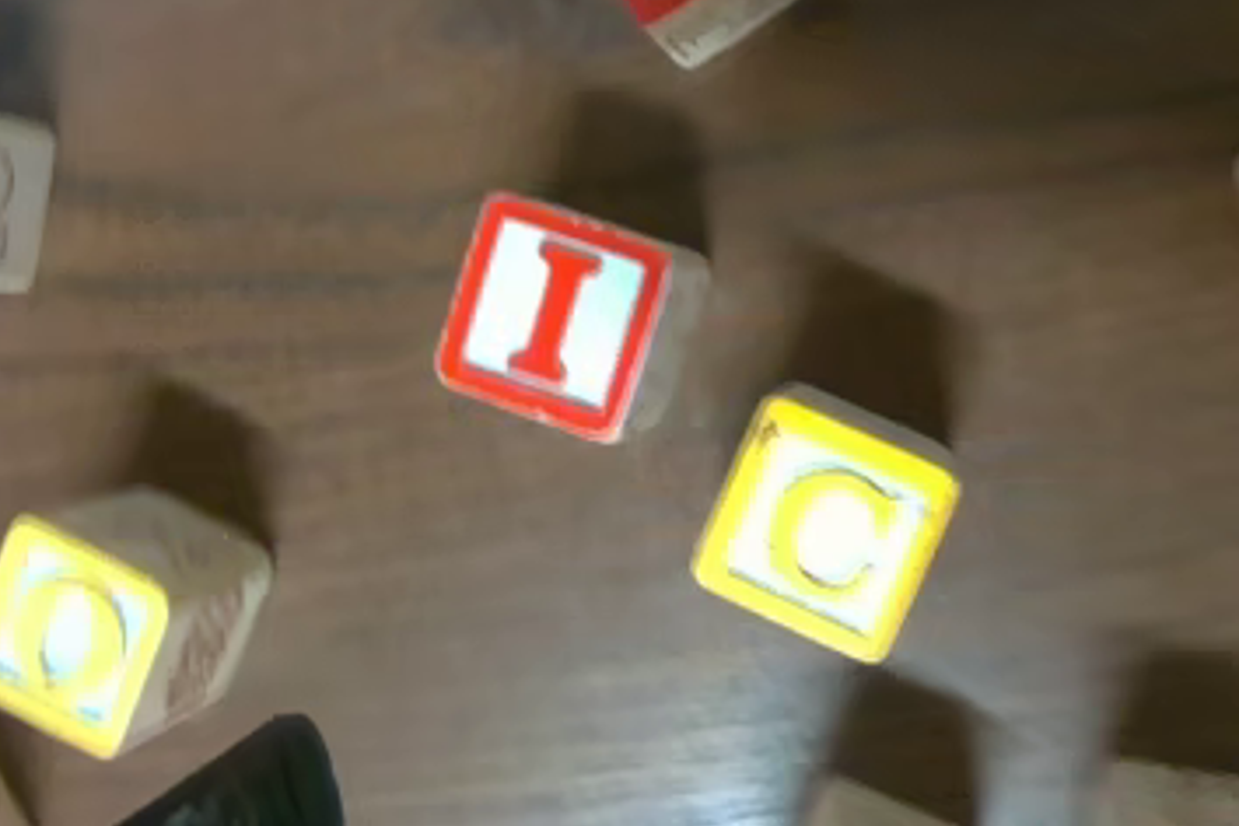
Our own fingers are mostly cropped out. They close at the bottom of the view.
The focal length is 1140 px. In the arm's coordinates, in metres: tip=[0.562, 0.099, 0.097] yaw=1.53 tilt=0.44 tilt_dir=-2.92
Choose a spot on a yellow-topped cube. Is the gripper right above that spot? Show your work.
Yellow-topped cube: at (834, 509)
Spot straight below the gripper: (833, 621)
Offset right in the picture: about 0.000 m
Offset up in the picture: about 0.016 m
Picture right, in the arm's axes = (cos(yaw), sin(yaw)) = (cos(1.53), sin(1.53)) = (0.041, 0.999)
Picture up, in the arm's axes = (-sin(yaw), cos(yaw)) = (-0.999, 0.041)
Move = offset right * picture right + offset up * picture up = 0.000 * (0.041, 0.999) + 0.016 * (-0.999, 0.041) = (-0.016, 0.001) m
New position = tip + move = (0.562, 0.099) + (-0.016, 0.001) = (0.546, 0.100) m
Distance to move = sqrt((-0.016)^2 + 0.001^2) = 0.016 m
Lined up (within 0.02 m)? 0.016 < 0.02, so yes
